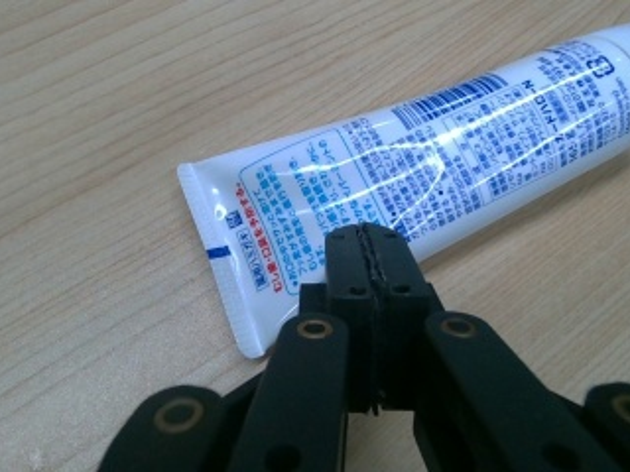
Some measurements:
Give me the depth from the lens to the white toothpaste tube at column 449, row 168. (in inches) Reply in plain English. Along the camera's viewing axis, the white toothpaste tube at column 449, row 168 is 4.7 inches out.
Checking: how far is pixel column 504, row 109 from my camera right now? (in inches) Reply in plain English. Along the camera's viewing axis, pixel column 504, row 109 is 4.8 inches out.
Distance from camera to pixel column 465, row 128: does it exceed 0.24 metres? no
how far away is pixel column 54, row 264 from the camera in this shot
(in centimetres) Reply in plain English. The estimated depth of pixel column 54, row 264 from the camera is 12.5 centimetres.
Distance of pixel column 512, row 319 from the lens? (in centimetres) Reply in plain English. In camera coordinates, pixel column 512, row 319 has a depth of 13.0 centimetres.
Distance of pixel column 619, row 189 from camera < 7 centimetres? no
